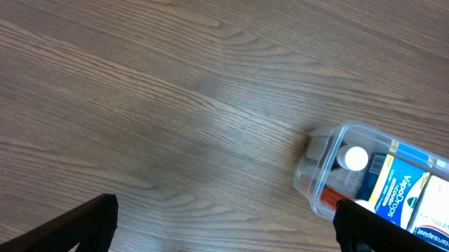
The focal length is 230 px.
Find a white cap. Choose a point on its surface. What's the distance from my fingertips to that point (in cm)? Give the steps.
Where the fingertips would meet: at (223, 207), depth: about 9.5 cm
White cap: at (351, 154), depth: about 27.2 cm
Forward = object depth - fingertip depth = 27.2 - 9.5 = 17.7 cm
Right of the fingertips: about 15.2 cm
Down from the fingertips: about 0.0 cm
Distance = sqrt(forward^2 + right^2 + down^2) = sqrt(17.7^2 + 15.2^2 + 0.0^2) = 23.3 cm
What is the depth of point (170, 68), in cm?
36.1
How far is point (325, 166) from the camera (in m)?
0.28
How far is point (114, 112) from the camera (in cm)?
35.3
